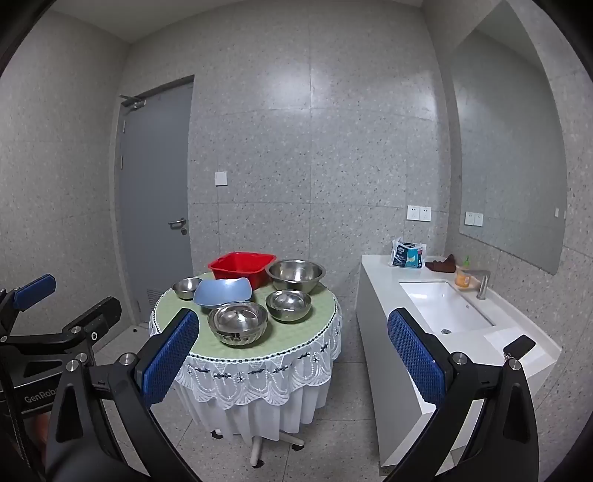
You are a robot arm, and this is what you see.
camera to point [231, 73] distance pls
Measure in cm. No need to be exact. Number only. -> 120
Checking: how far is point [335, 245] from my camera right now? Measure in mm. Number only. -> 1383
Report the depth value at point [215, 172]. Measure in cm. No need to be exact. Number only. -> 137
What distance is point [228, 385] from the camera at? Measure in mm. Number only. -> 453
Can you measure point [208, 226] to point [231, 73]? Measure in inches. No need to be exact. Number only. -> 43
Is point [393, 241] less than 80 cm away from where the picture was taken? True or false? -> false
